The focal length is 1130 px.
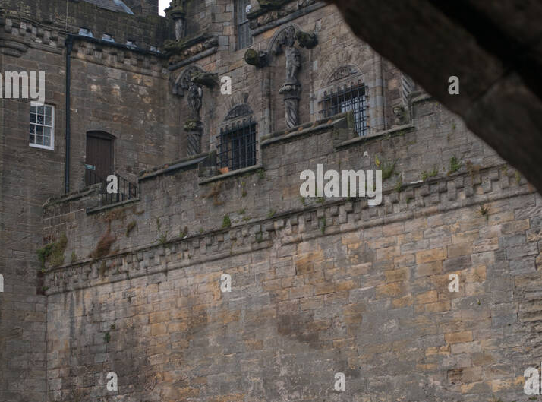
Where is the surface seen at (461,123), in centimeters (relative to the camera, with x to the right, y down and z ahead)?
(321, -131, 1893)

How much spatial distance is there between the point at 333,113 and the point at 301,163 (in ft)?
17.7

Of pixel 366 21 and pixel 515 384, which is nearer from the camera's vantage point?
pixel 366 21

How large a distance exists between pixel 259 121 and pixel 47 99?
527 centimetres

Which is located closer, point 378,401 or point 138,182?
point 378,401

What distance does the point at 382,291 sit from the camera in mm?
19970

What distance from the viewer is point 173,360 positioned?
2359 centimetres

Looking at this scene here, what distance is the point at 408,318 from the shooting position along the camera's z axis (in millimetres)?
19437

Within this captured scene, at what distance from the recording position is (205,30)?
30.7 m

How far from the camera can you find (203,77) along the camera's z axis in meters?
29.8

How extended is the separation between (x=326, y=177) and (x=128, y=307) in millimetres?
6210

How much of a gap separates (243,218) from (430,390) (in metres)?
5.78

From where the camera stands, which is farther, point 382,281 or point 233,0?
point 233,0

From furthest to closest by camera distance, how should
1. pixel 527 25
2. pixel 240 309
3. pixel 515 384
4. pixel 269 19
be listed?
pixel 269 19 > pixel 240 309 > pixel 515 384 > pixel 527 25

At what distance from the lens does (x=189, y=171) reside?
24167 mm

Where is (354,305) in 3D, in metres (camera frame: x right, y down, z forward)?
(1.50, 1.89, 20.34)

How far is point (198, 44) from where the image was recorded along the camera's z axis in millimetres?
30503

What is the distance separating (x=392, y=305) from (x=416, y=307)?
53 centimetres

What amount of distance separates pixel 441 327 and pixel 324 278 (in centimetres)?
284

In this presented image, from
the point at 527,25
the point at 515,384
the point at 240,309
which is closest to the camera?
the point at 527,25

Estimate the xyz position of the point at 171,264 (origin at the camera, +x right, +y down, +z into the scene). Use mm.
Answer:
(-2093, 1353, 24140)

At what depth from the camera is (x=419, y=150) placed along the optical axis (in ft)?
64.8

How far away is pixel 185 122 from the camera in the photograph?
1198 inches
